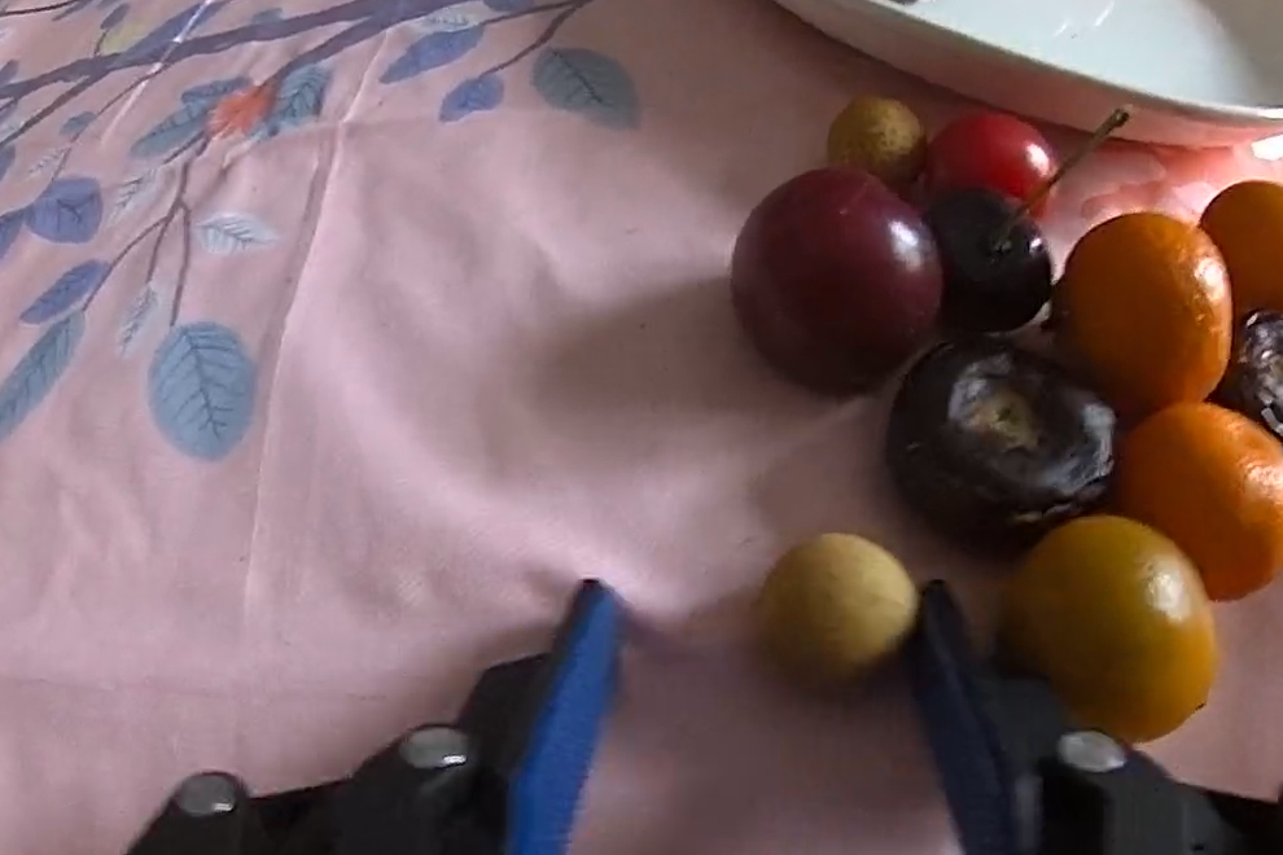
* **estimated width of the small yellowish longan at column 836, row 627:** 0.024 meters
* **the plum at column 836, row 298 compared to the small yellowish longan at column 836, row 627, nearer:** The small yellowish longan
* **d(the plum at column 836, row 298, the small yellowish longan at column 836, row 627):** 0.057 meters
